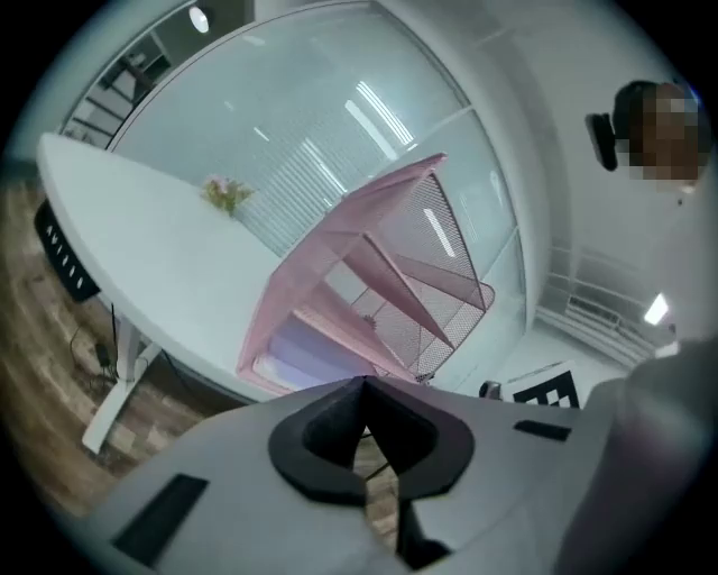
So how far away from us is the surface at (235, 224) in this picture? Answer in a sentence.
The surface at (235, 224) sits 46.2 centimetres from the camera.
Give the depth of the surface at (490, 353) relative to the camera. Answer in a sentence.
From the viewpoint of this photo, the surface at (490, 353) is 166.3 centimetres away.
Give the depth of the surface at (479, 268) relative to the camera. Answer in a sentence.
The surface at (479, 268) has a depth from the camera of 110.6 centimetres.
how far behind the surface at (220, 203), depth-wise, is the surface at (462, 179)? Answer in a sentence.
The distance from the camera to the surface at (462, 179) exceeds that to the surface at (220, 203) by 41.3 centimetres.
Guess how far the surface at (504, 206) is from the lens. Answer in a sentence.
The camera is separated from the surface at (504, 206) by 102.7 centimetres.
